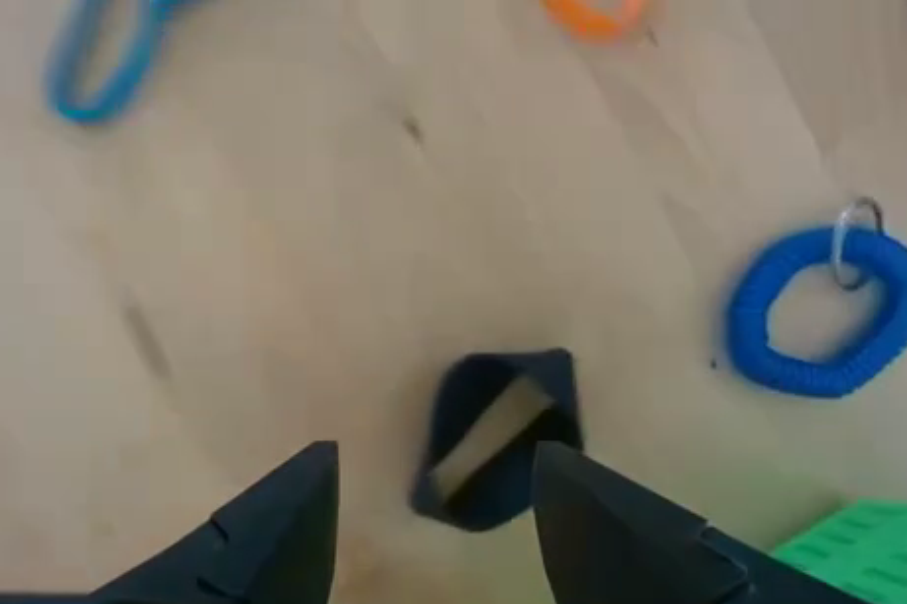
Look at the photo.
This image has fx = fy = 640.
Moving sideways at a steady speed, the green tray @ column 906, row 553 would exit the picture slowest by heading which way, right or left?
left
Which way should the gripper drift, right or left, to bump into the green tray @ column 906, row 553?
right
